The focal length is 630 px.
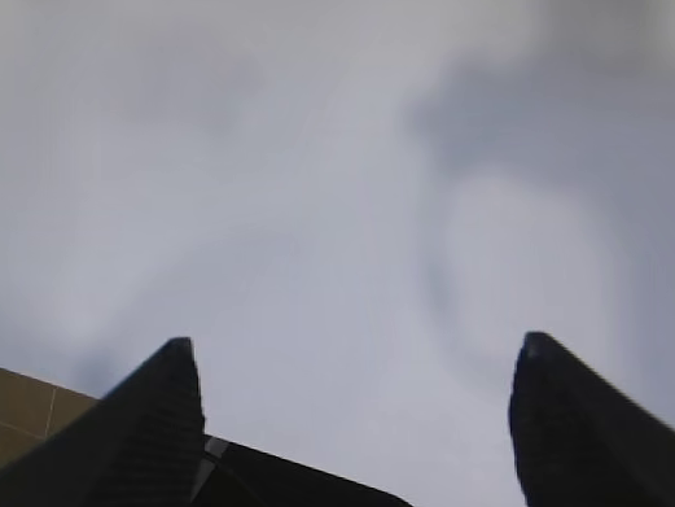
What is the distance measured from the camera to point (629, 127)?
0.353 meters

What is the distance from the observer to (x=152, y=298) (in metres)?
0.446

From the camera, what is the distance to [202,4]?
1.437ft

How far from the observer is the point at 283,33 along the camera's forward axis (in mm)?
419

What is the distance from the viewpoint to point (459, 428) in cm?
38.1

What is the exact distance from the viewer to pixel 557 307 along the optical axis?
364 millimetres

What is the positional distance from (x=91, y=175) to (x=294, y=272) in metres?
0.171

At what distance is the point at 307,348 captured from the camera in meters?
0.411

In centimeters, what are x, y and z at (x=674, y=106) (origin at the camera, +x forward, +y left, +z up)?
(34.5, -18.7, 8.1)

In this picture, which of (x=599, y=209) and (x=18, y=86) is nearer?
(x=599, y=209)

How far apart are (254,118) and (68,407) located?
3.619 feet

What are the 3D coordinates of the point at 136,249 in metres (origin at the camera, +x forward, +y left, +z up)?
(0.451, 0.140, 0.003)

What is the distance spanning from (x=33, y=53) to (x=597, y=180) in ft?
1.349

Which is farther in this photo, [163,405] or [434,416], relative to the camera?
[434,416]

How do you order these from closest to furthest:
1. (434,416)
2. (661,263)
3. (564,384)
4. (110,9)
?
(564,384) < (661,263) < (434,416) < (110,9)

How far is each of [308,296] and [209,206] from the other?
0.094 meters

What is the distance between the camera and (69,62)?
47.2cm

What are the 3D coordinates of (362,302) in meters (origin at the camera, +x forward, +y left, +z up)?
(0.400, -0.015, -0.031)

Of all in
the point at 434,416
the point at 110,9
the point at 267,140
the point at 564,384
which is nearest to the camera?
the point at 564,384

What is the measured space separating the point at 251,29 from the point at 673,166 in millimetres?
276

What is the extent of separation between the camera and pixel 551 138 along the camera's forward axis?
1.199ft

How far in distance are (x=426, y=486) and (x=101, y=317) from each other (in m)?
0.249

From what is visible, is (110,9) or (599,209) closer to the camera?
(599,209)
